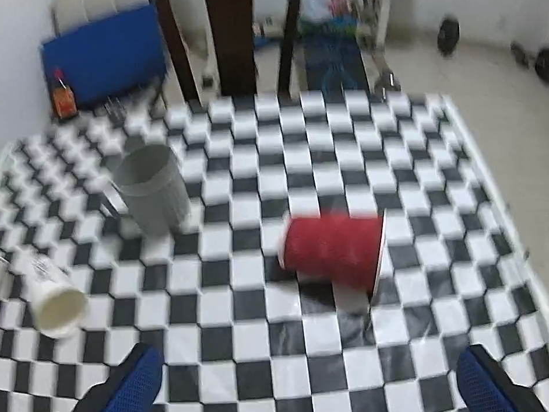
<question>If I poke the left side of the grey plastic cup at 147,202, as seen in the image, does it move closer to the bottle at 63,97?
A: yes B: no</question>
<answer>B</answer>
<question>To separate the white paper cup at 56,305 from the grey plastic cup at 147,202 by inserting the gripper between them, on which side of the white paper cup at 56,305 does it enter in the image, left or right?
A: right B: left</question>
<answer>A</answer>
<question>If I put my fingers on the right side of the red ribbed paper cup at 338,247, from the camera's view, are they between the red ribbed paper cup at 338,247 and the bottle at 63,97?
A: no B: yes</question>
<answer>A</answer>
<question>Which way should the wrist camera pan, left or right, to bring the white paper cup at 56,305 to the middle of the image?
A: right B: left</question>
<answer>B</answer>
<question>If the grey plastic cup at 147,202 and the bottle at 63,97 were slid sideways until both sat on one line of sight from the camera, which would block the view of the other, the bottle at 63,97 or the grey plastic cup at 147,202?
A: the grey plastic cup B: the bottle</question>
<answer>A</answer>
<question>In a top-to-bottom list of what's in the photo, would the red ribbed paper cup at 338,247 be placed after the bottle at 63,97?
A: no B: yes</question>
<answer>B</answer>
